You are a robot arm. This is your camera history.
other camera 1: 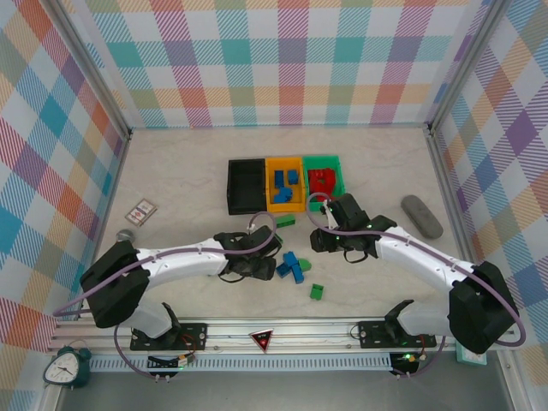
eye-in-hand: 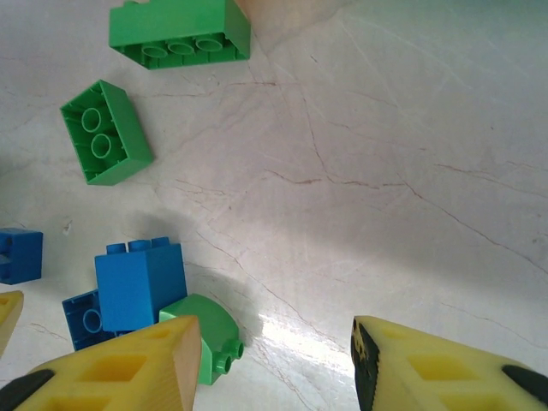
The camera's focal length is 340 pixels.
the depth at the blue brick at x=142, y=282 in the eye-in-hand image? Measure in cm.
16.2 centimetres
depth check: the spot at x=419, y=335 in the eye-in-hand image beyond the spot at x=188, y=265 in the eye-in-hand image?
no
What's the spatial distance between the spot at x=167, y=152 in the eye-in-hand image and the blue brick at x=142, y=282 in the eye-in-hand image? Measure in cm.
7.4 centimetres
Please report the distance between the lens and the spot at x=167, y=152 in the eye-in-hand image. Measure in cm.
19.3 centimetres
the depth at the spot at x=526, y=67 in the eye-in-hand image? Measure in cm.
14.0 centimetres
